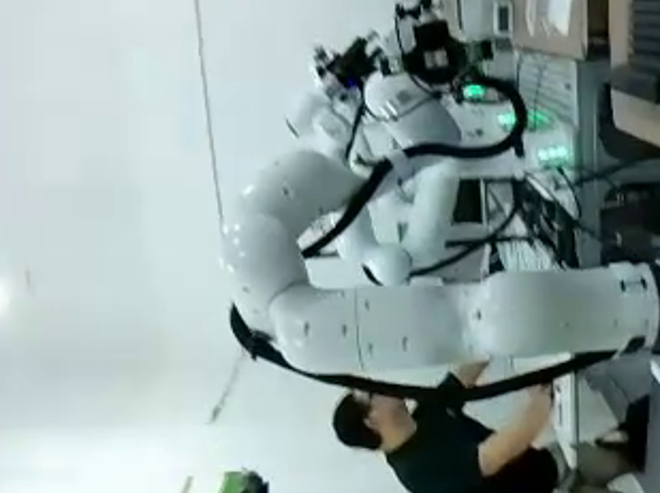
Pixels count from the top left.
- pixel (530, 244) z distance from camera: 252cm.
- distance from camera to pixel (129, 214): 528cm.
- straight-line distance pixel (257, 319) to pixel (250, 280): 6cm.
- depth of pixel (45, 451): 460cm.
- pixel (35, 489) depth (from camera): 421cm.
